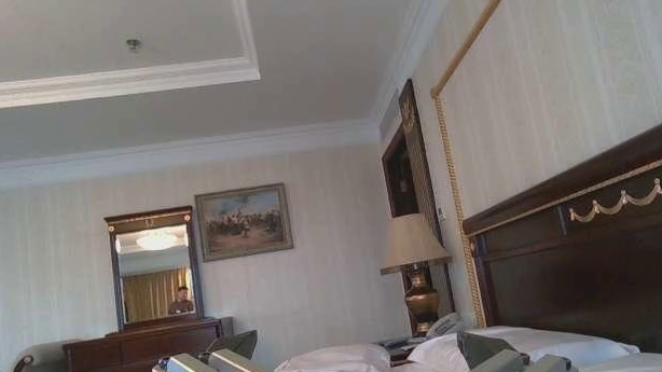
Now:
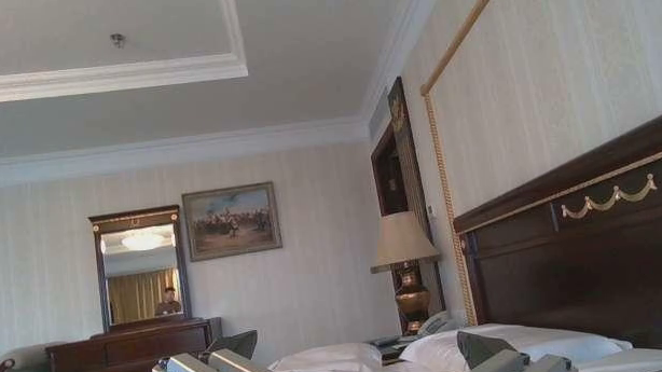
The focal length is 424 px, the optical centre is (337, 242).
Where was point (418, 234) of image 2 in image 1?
[428, 236]
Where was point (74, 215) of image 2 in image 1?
[91, 215]
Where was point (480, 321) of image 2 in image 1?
[489, 324]
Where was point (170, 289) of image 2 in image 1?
[183, 288]
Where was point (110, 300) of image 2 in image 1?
[125, 299]
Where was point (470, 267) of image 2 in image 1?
[479, 270]
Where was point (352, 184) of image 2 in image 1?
[362, 186]
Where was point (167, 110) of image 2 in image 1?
[181, 113]
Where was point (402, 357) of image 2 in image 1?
[410, 358]
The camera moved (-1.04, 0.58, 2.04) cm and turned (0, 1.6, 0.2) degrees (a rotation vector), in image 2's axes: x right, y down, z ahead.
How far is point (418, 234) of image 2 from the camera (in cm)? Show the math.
Same point in image 1: (428, 236)
Lens distortion: small
Corrected for the turn = (428, 236) rotated by (0, -1.6, -0.2) degrees = (416, 236)
Parallax in x = 416 − 418 = -2 px, too small to triangulate
Depth ≈ 235.7 cm
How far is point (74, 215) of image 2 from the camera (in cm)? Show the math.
Same point in image 1: (91, 215)
Lens distortion: small
Corrected for the turn = (91, 215) rotated by (0, -1.6, -0.2) degrees = (75, 215)
Parallax in x = 75 − 74 = 1 px, too small to triangulate
Depth ≈ 339.0 cm
